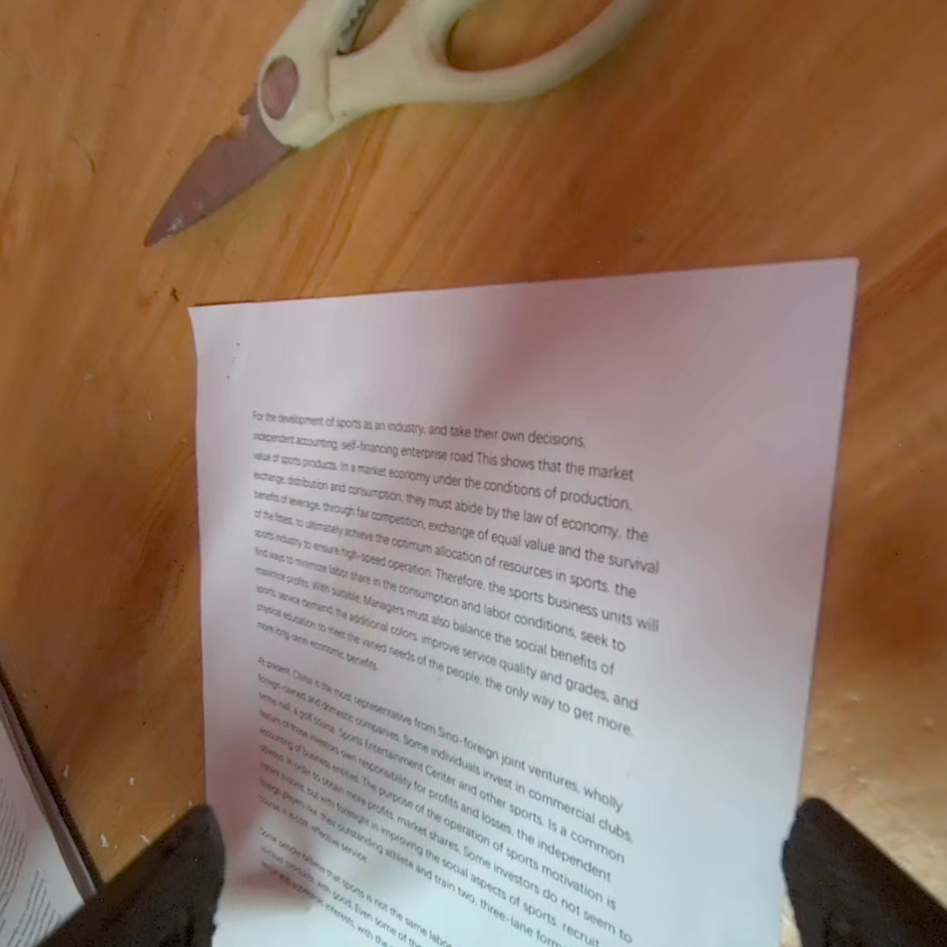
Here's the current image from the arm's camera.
Turned upside down, would this picture show the scissors on the gripper's left?
Answer: no
If an object sitting exactly at the photo's centre swapped places with the scissors, which way would that object move, left or right?
Answer: left
